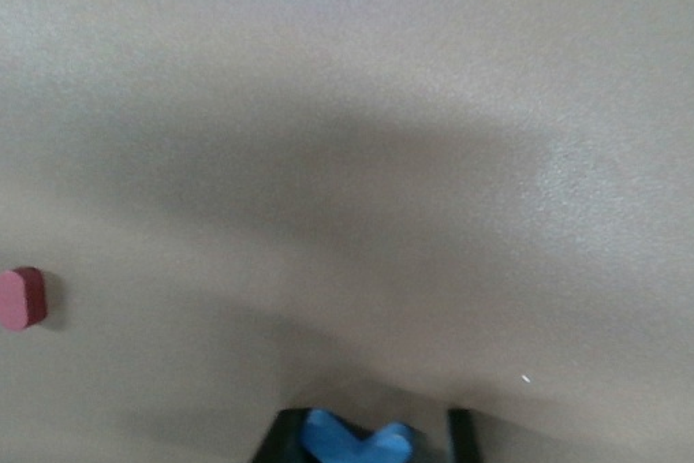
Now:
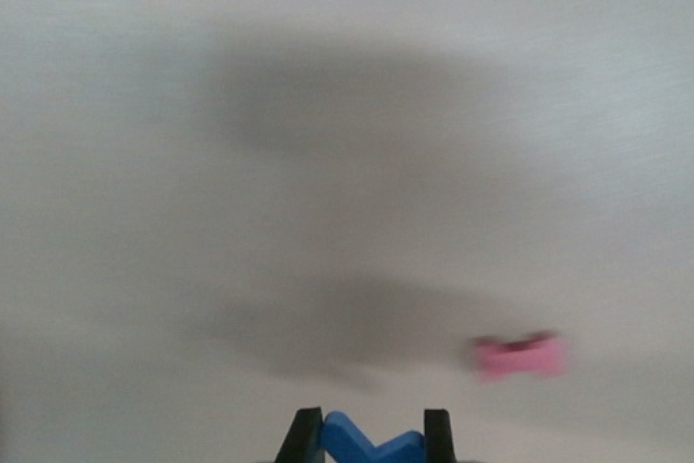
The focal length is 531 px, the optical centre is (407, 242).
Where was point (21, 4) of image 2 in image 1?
out of view
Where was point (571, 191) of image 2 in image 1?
[88, 60]
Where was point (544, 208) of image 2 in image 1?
[52, 80]
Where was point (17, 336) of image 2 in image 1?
out of view
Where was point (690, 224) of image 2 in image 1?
[246, 121]
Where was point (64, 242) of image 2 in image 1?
out of view
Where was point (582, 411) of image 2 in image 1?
[120, 386]
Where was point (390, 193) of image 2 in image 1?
out of view
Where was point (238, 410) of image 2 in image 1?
out of view
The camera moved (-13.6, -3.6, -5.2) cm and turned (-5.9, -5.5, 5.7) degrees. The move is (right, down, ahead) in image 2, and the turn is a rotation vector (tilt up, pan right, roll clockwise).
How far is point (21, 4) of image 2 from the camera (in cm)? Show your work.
Match in image 1: out of view, so can't triangulate
Estimated depth ≈ 19.4 cm
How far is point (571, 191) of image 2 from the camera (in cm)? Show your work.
Match in image 1: (88, 60)
Lens distortion: small
Corrected for the turn = (88, 60) rotated by (5.9, 5.5, -5.7) degrees = (125, 38)
Disparity in x = 125 - 571 = -446 px
Pixels from centre = 125 - 407 = -282 px
Depth = (focal length · move right - pixels from centre · move ahead) / disparity = (531 · (-13.6) - (-282) · (-5.2)) / (-446) = (-7221.6 - 1466.4) / (-446) = -8688 / (-446) = 19.5 cm
